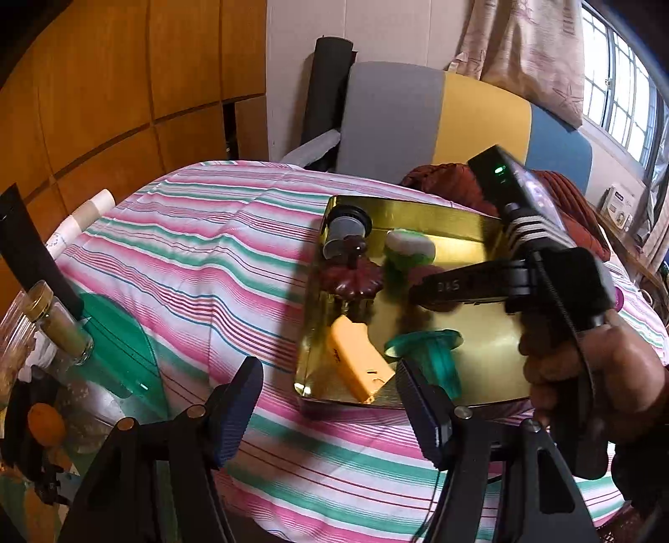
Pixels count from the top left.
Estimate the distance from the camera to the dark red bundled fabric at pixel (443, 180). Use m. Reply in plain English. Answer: Along the camera's viewing axis, the dark red bundled fabric at pixel (443, 180) is 0.458 m out.
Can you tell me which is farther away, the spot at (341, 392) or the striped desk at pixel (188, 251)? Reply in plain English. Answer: When the spot at (341, 392) and the striped desk at pixel (188, 251) are compared by camera distance, the farther is the striped desk at pixel (188, 251).
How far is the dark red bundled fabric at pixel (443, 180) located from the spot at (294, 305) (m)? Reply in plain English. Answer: The dark red bundled fabric at pixel (443, 180) and the spot at (294, 305) are 0.415 m apart.
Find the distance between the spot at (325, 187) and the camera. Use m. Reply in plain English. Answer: The z-distance from the camera to the spot at (325, 187) is 0.462 m.
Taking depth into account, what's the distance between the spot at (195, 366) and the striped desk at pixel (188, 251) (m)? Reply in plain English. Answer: The distance from the spot at (195, 366) to the striped desk at pixel (188, 251) is 0.189 m.
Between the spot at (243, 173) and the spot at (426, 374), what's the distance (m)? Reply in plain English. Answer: The vector from the spot at (243, 173) to the spot at (426, 374) has a length of 0.556 m.
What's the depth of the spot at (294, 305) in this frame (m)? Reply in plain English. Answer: Along the camera's viewing axis, the spot at (294, 305) is 0.264 m out.
